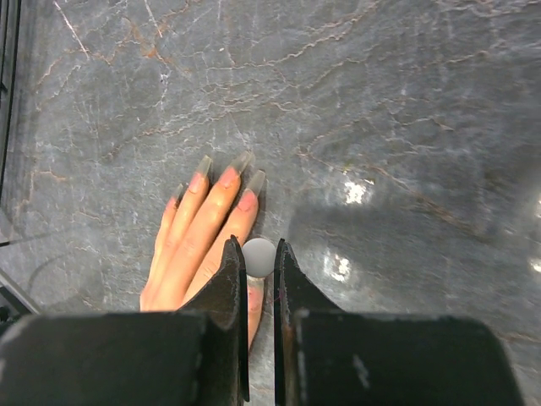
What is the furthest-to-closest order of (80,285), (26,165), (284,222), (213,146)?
(26,165) > (80,285) > (213,146) > (284,222)

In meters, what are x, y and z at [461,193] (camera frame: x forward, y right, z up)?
(0.124, 0.073, 0.004)

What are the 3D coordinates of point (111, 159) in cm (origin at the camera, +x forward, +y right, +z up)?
(25.9, -12.4, 3.5)

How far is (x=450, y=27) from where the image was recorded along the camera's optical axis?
0.387 ft

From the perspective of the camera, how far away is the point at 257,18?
163mm

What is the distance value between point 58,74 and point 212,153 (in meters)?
0.195

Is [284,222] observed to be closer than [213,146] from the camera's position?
Yes

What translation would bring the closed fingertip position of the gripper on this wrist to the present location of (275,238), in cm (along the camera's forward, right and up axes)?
(2.9, 0.6, 0.2)

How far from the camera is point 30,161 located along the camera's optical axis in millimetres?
351

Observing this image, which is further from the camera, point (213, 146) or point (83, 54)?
point (83, 54)

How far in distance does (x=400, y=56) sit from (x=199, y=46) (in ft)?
0.369

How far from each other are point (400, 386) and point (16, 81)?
435mm

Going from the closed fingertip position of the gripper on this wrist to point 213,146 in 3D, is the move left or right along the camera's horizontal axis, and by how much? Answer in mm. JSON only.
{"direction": "left", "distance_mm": 31}

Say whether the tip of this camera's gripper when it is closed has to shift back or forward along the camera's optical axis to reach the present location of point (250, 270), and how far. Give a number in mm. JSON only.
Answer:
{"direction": "back", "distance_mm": 34}

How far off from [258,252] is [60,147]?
27.0 centimetres

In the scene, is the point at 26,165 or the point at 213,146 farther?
the point at 26,165

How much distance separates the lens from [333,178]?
15.4 centimetres

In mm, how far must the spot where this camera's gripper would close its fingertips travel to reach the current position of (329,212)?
36

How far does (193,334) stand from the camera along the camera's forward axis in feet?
0.116

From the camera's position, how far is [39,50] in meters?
0.300

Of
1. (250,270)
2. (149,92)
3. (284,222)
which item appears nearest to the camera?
(250,270)

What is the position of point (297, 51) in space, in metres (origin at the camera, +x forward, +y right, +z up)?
(0.154, 0.013, 0.071)

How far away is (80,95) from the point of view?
27.0 centimetres

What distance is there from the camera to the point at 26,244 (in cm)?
39.7

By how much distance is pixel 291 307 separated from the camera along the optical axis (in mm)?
79

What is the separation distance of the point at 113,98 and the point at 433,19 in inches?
8.48

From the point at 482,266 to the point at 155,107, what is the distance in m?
0.202
